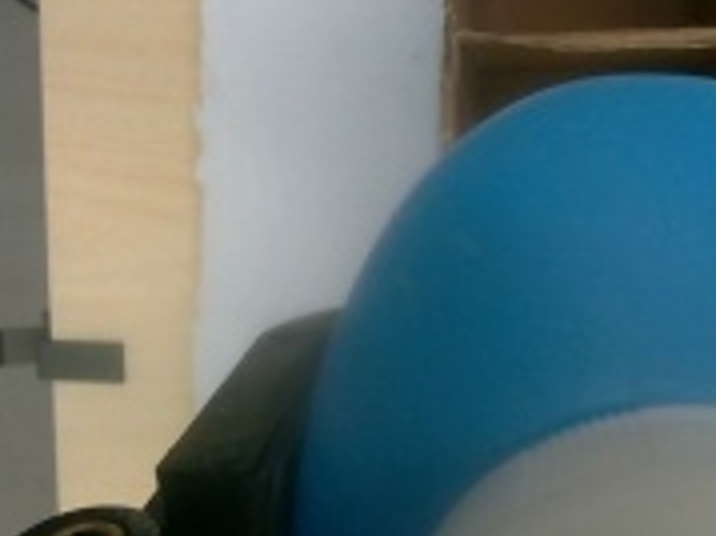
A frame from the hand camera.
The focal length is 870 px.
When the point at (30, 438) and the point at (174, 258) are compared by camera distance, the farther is the point at (30, 438).
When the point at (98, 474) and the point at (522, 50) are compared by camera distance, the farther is the point at (98, 474).
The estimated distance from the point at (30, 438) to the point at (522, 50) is 43.9 inches.
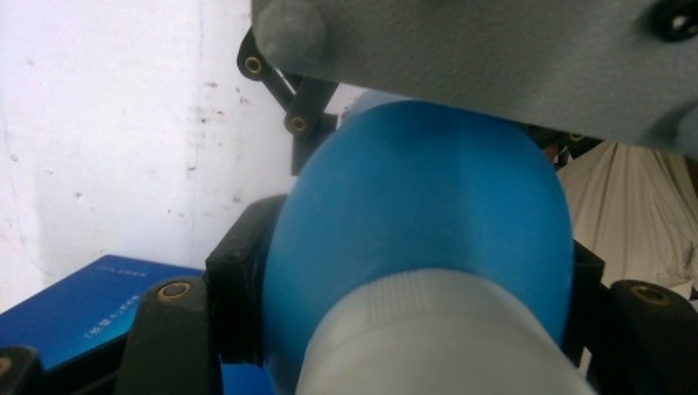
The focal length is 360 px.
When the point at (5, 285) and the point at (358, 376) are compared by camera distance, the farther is the point at (5, 285).
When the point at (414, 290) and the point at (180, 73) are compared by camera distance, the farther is the point at (180, 73).
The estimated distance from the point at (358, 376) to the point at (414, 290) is 0.7 inches.
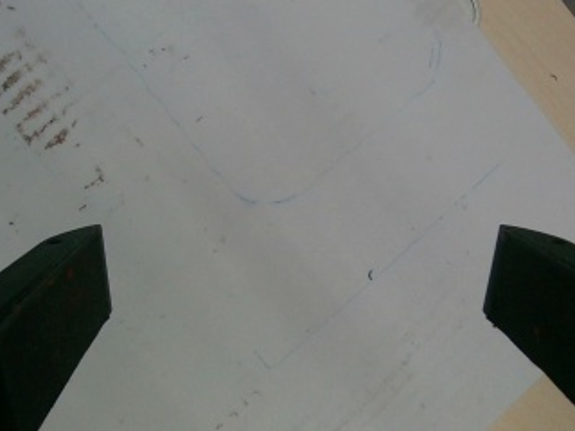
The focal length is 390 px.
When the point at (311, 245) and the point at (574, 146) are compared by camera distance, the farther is the point at (574, 146).
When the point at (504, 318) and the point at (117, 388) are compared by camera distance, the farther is the point at (117, 388).
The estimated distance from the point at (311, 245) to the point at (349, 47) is 5.2 inches.
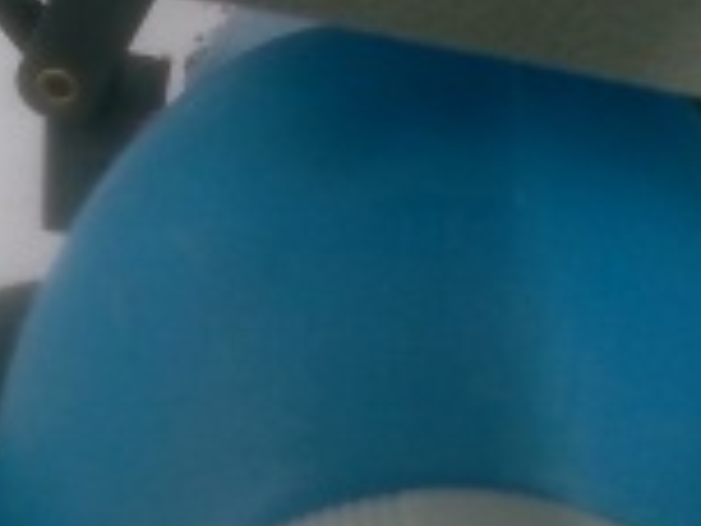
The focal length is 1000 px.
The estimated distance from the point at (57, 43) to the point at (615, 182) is 2.7 inches.
